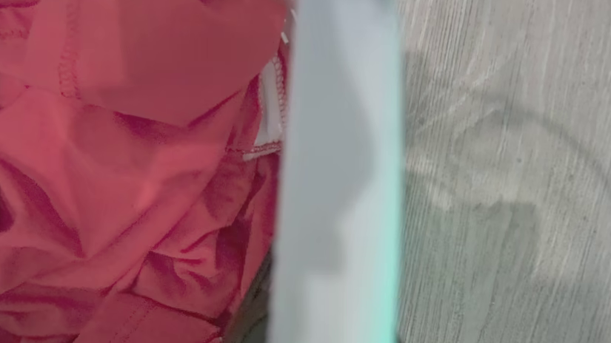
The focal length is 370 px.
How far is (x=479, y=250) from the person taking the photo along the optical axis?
0.207m

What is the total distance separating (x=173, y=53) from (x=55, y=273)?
0.129 metres

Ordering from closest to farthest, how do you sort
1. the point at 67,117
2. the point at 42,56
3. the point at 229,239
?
1. the point at 42,56
2. the point at 67,117
3. the point at 229,239

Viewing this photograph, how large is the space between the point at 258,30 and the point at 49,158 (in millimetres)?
101

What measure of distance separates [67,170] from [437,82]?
0.185 m

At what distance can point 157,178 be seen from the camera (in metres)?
0.152

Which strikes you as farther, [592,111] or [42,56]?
[592,111]

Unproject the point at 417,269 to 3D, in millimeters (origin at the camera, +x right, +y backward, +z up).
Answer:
(65, -211, -57)

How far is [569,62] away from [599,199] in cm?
7.8

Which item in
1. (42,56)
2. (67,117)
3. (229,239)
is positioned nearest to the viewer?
(42,56)

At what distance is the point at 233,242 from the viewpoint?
0.622ft

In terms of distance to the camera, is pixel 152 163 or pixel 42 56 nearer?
pixel 42 56

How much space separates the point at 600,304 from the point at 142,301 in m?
0.254

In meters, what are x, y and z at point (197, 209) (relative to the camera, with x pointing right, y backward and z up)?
(-0.051, -0.171, -0.018)

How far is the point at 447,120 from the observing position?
20.4 centimetres

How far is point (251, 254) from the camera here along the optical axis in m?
0.183

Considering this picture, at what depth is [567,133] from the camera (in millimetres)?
198

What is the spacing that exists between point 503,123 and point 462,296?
0.102 meters

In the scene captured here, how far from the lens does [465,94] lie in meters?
0.202

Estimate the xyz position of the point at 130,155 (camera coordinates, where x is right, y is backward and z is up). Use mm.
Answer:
(-71, -149, 6)

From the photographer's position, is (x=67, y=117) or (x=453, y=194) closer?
(x=67, y=117)

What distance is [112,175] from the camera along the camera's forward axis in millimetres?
149

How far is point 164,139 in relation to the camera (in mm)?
150
